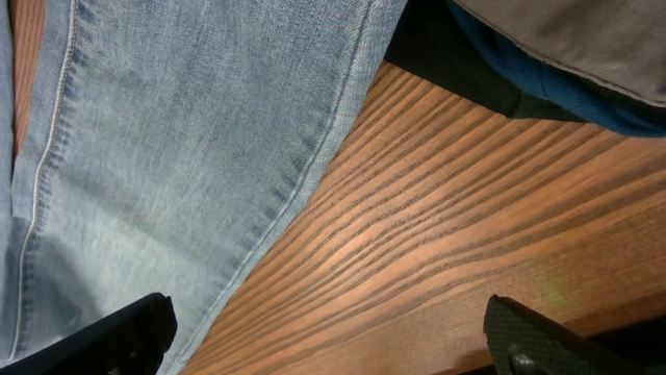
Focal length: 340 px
Would the grey garment at 597,38 be right of centre in a horizontally flipped copy of this image?

no

Would cropping away the right half of this picture keep the part of the grey garment at 597,38 in view?

no

